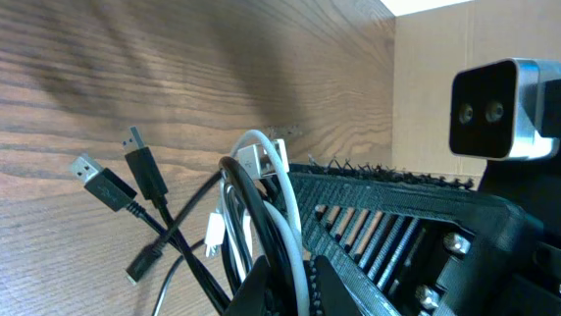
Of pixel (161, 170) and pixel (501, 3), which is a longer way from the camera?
That would be pixel (501, 3).
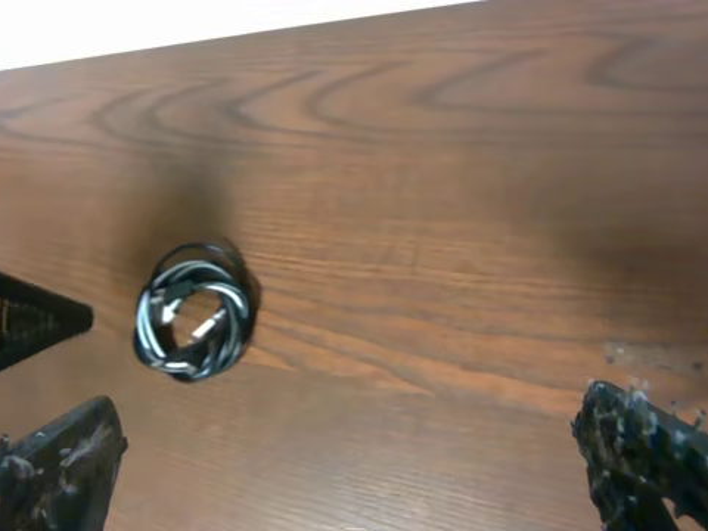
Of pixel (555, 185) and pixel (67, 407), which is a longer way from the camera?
That would be pixel (67, 407).
